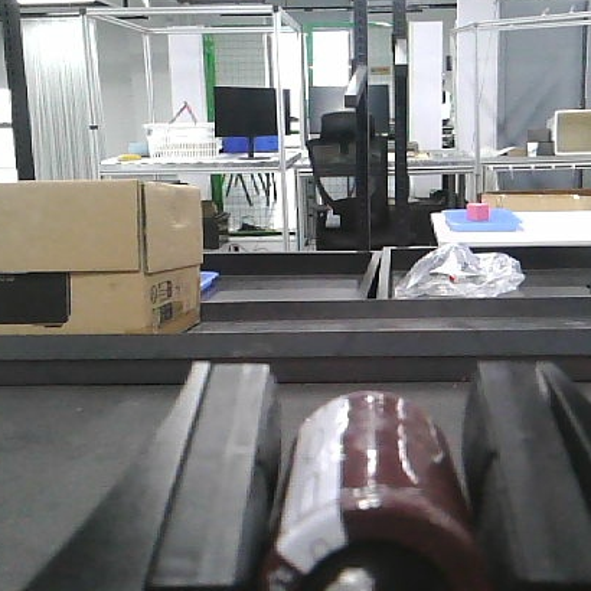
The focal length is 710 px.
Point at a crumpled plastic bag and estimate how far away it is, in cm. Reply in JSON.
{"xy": [459, 273], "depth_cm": 158.5}
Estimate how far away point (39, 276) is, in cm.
101.8
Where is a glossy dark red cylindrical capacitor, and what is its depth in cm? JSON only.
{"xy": [374, 492], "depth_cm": 8.3}
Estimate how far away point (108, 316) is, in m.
1.022
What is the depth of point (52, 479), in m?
0.778
